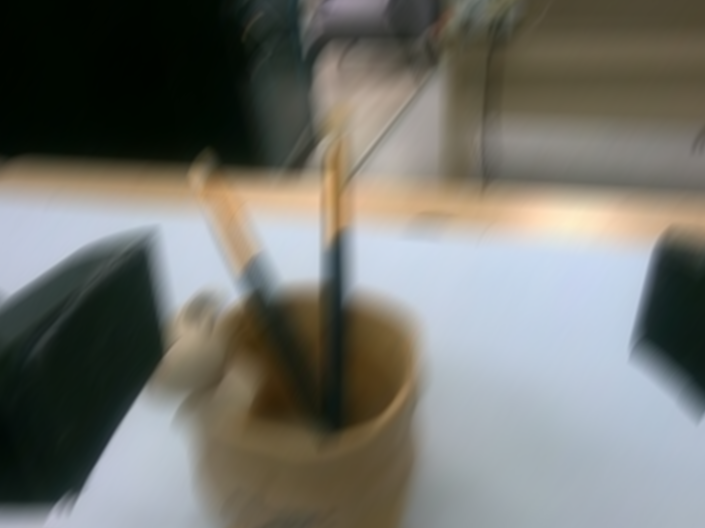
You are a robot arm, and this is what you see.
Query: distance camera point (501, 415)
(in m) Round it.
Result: Roughly 0.2 m.
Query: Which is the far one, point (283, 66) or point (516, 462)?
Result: Point (283, 66).
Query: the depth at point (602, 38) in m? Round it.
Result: Roughly 1.2 m.
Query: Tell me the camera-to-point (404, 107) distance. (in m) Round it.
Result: Roughly 2.7 m.
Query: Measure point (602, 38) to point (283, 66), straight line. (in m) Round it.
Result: Roughly 1.1 m.
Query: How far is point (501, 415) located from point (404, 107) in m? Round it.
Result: Roughly 2.6 m.
